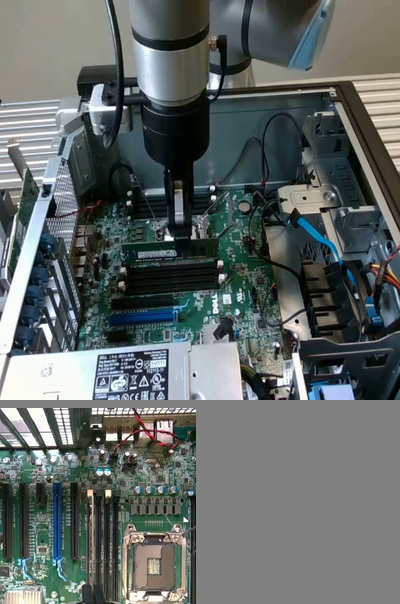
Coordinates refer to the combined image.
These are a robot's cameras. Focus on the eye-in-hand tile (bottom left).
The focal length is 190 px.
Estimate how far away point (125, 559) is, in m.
0.228
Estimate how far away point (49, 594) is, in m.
0.232
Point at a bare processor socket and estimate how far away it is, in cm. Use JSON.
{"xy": [155, 566], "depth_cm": 22.7}
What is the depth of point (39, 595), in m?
0.227
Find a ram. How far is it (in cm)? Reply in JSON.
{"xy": [90, 537], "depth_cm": 22.7}
